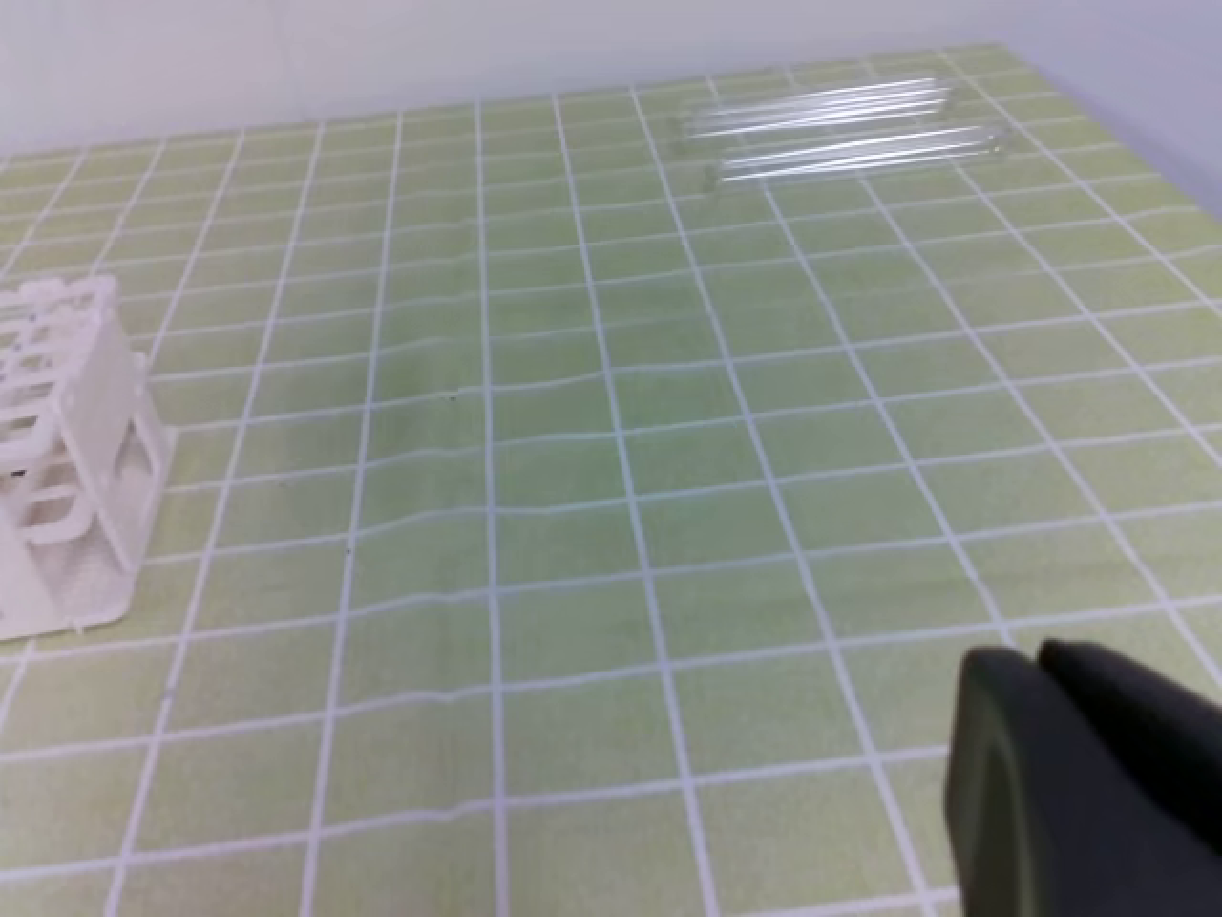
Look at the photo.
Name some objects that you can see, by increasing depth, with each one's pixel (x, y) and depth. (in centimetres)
- clear glass tube: [976, 140]; 61.2 cm
- clear glass tube: [915, 96]; 67.2 cm

